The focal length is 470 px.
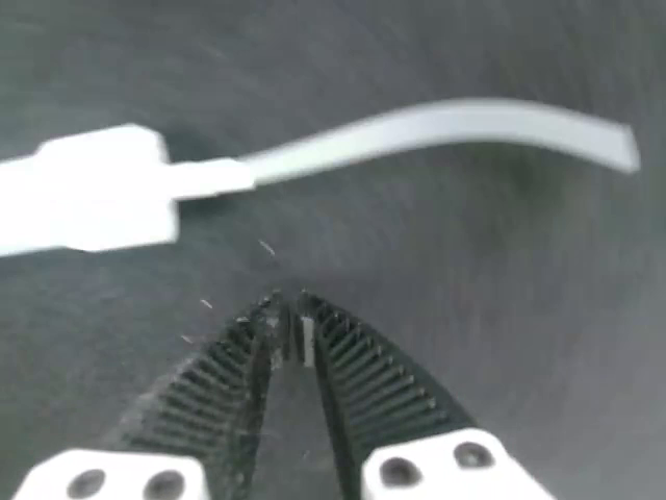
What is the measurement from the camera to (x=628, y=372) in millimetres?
176

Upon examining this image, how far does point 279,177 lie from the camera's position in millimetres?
113

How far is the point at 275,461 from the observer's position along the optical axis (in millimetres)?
149

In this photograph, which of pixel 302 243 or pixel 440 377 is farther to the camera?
pixel 440 377

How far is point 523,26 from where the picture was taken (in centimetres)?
11.2

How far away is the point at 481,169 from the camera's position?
0.411 ft

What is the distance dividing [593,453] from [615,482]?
32mm

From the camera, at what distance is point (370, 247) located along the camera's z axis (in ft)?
0.418

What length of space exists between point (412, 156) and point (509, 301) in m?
0.060

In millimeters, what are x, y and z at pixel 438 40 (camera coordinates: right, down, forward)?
(26, -47, 109)

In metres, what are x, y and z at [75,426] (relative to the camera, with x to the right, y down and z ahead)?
(-0.068, 0.049, 0.128)

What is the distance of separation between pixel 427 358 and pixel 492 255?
0.127 ft

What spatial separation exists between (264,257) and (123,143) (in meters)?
0.045

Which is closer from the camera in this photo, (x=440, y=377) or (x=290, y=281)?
(x=290, y=281)

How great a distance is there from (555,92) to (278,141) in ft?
0.236

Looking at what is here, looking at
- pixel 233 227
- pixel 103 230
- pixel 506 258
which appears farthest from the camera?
pixel 506 258

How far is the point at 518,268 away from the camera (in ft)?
0.468

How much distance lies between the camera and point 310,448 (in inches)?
5.92

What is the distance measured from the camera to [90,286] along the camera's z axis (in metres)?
0.113

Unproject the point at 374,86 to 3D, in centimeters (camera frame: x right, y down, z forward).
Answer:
(1.1, -3.7, 10.9)

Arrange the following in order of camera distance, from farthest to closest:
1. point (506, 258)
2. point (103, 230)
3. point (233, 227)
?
1. point (506, 258)
2. point (233, 227)
3. point (103, 230)

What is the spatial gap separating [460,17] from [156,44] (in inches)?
2.63

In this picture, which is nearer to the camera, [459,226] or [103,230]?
[103,230]
